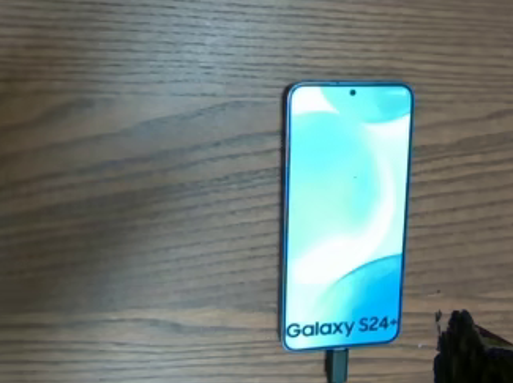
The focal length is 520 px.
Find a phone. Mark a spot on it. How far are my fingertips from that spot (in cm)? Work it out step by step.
Where the fingertips would meet: pixel (196, 346), depth ≈ 9.5 cm
Phone: pixel (349, 123), depth ≈ 28.8 cm
Ahead = object depth - fingertip depth = 28.8 - 9.5 = 19.3 cm
Right of the fingertips ≈ 8.4 cm
Down from the fingertips ≈ -5.7 cm
Total distance = √(ahead² + right² + down²) = √(19.3² + 8.4² + (-5.7)²) = 21.8 cm
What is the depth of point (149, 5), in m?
0.268
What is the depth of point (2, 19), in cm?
25.7
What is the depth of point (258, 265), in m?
0.300
